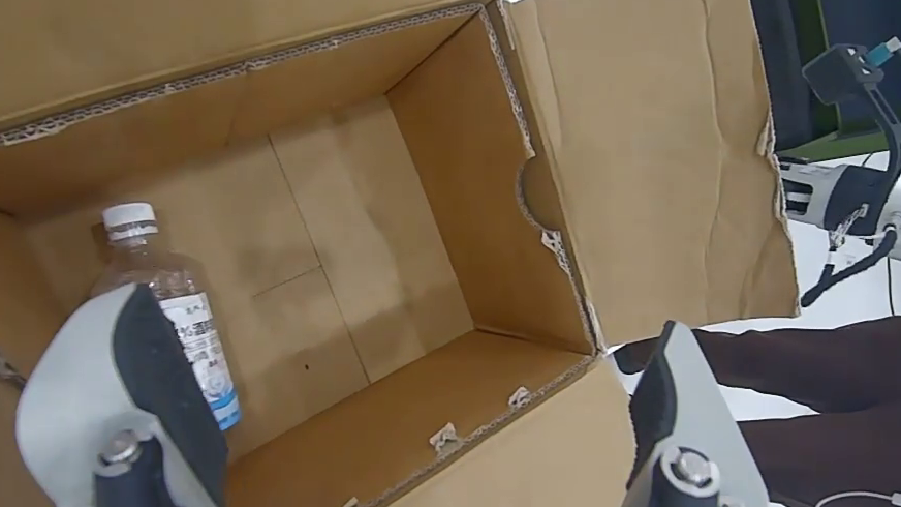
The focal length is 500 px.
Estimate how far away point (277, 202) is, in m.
0.385
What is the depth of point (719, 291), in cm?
30.4
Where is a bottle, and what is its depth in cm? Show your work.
Position in the image: (142, 258)
Edge pixels: (105, 229), (236, 392)
Size in the image = √((236 − 105)² + (392 − 229)²) = 209 px
Real size ≈ 13.6 cm
Distance = focal length × real size ÷ size in the image = 500 × 13.6 ÷ 209 = 32.5 cm
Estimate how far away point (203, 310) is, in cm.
32.3
